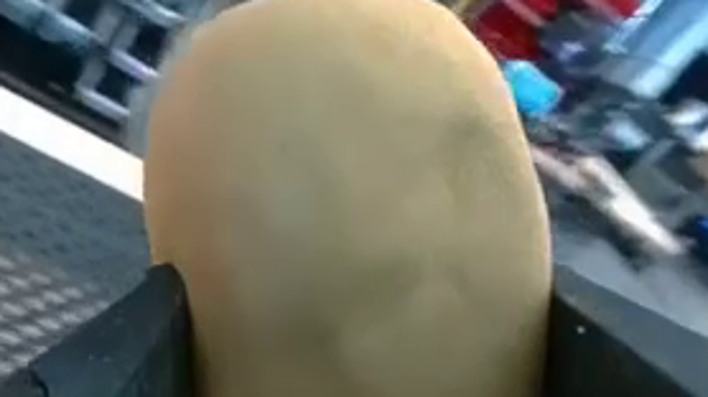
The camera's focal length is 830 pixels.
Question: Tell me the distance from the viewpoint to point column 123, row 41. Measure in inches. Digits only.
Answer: 85.2

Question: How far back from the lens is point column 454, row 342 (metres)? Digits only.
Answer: 0.093

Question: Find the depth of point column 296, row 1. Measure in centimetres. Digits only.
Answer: 9.6

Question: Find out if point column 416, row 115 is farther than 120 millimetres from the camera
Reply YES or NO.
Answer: NO.

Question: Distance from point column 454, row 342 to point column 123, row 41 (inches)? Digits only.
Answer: 87.0

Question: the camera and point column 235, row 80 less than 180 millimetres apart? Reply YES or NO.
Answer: YES.

